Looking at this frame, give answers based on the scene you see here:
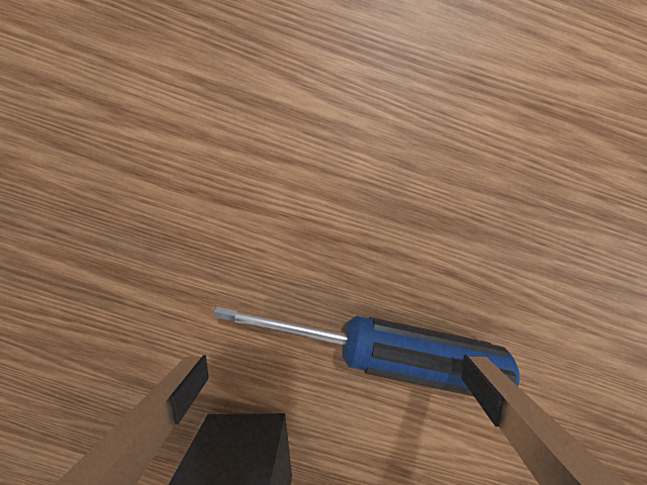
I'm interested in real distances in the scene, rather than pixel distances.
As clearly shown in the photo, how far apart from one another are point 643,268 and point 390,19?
0.158 metres

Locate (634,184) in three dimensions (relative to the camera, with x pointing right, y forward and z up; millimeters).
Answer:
(134, 107, 25)

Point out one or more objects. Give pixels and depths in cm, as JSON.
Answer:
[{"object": "screwdriver", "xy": [394, 349], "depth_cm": 10.4}]

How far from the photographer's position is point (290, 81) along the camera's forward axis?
104 millimetres

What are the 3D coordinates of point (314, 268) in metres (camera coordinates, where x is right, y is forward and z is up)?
(-0.004, 0.121, -0.013)

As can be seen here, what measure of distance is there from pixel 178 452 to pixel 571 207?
0.809ft

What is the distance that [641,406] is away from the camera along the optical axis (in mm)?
130

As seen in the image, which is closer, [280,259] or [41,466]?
[280,259]

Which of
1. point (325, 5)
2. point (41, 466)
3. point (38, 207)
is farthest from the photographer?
point (41, 466)

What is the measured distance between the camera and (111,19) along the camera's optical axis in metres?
0.102

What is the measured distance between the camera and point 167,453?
150mm

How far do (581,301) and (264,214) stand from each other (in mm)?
157

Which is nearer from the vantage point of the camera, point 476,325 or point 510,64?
point 510,64

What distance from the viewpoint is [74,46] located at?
0.343 feet

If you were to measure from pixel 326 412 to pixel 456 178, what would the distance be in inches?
5.50

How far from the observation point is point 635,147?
104 millimetres

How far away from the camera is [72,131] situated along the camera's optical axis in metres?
0.112

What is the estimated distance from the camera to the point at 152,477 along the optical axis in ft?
0.509
